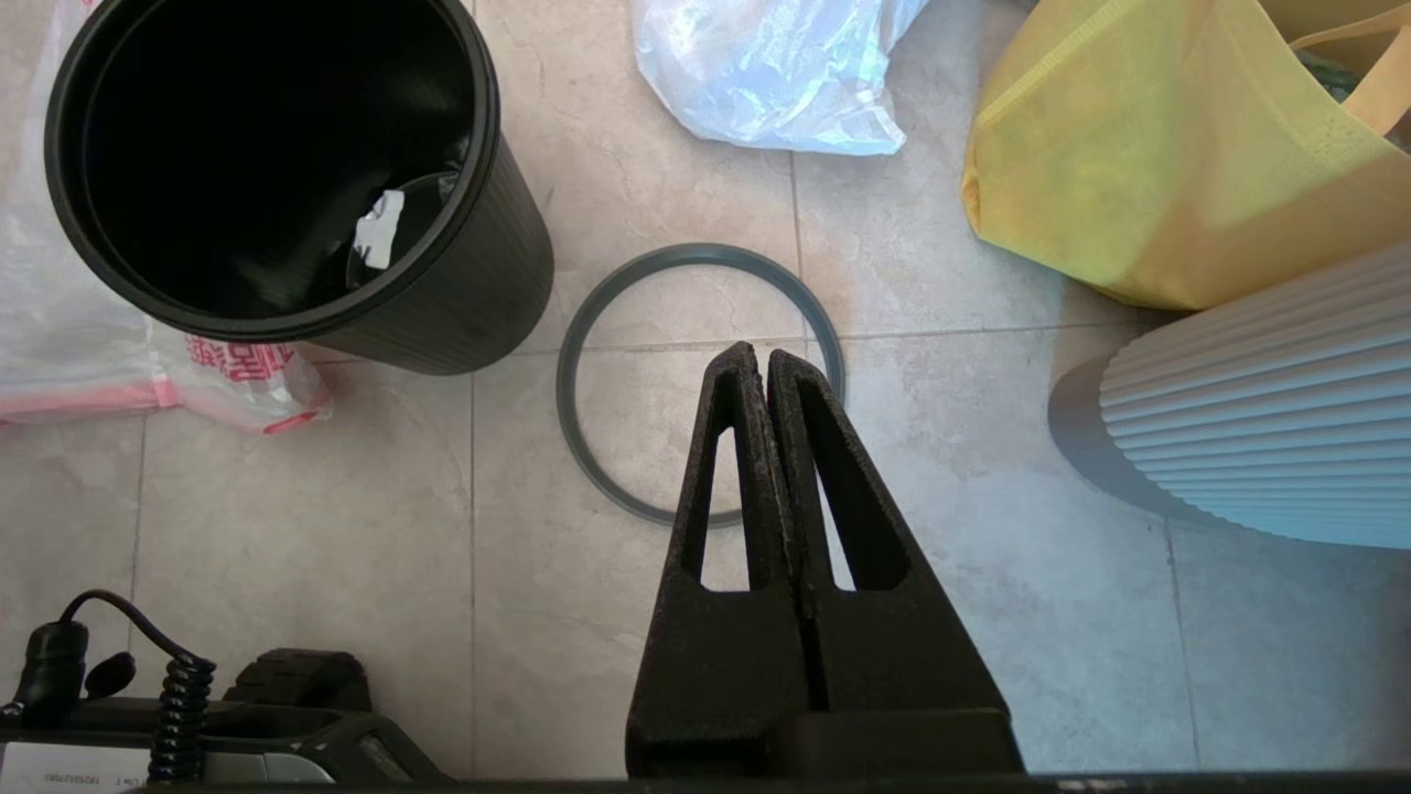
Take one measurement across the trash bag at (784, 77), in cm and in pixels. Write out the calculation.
True span ~ 20.7 cm
Endpoints: (646, 77), (884, 77)
Span in the image = 884 - 646 = 238 px
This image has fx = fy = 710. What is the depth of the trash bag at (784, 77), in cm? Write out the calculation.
Distance from the camera = focal length * true span / span in the image = 710 * 20.7 / 238 = 61.8 cm
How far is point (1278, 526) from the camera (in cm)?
46.3
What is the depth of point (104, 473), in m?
0.64
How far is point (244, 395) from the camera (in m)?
0.51
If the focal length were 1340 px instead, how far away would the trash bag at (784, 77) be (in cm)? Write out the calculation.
Distance from the camera = focal length * true span / span in the image = 1340 * 20.7 / 238 = 116.5 cm
